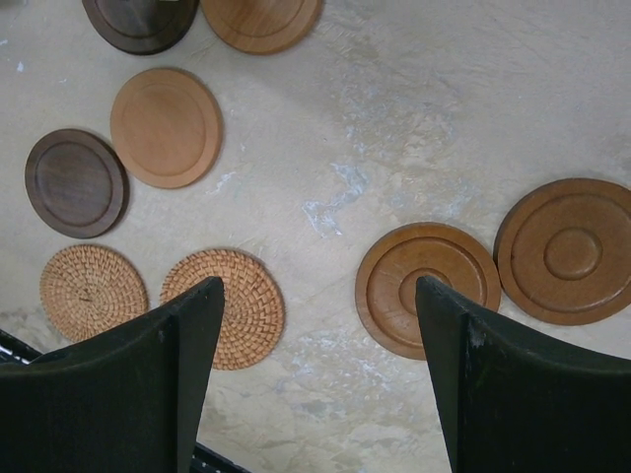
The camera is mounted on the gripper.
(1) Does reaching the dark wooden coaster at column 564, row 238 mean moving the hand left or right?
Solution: right
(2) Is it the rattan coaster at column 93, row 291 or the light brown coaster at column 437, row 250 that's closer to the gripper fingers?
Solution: the light brown coaster
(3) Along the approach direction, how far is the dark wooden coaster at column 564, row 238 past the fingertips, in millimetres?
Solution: 96 mm
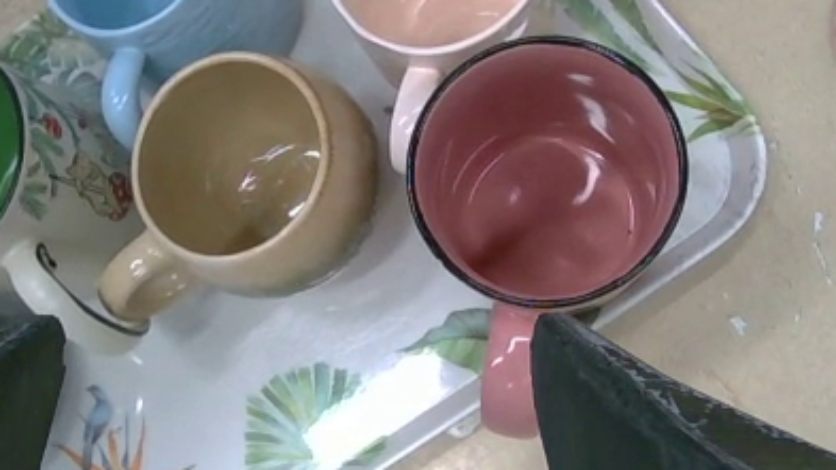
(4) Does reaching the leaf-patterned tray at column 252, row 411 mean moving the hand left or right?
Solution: left
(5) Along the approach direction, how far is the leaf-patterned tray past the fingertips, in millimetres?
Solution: 109 mm
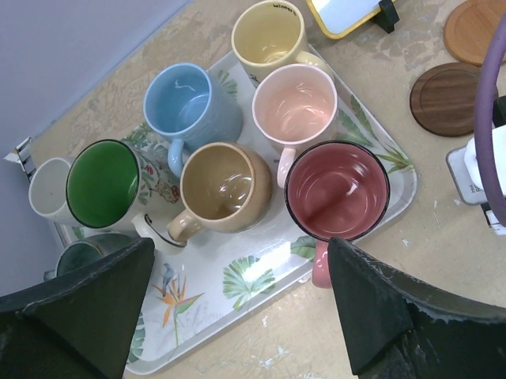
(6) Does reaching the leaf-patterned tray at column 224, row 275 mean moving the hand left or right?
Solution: left
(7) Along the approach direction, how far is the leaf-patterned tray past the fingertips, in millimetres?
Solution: 106 mm
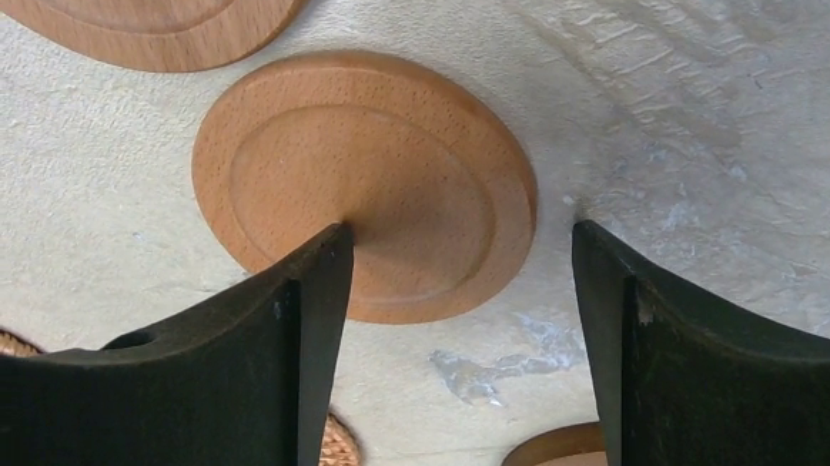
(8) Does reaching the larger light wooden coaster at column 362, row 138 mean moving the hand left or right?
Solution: left
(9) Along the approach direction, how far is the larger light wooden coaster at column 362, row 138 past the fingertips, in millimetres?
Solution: 9 mm
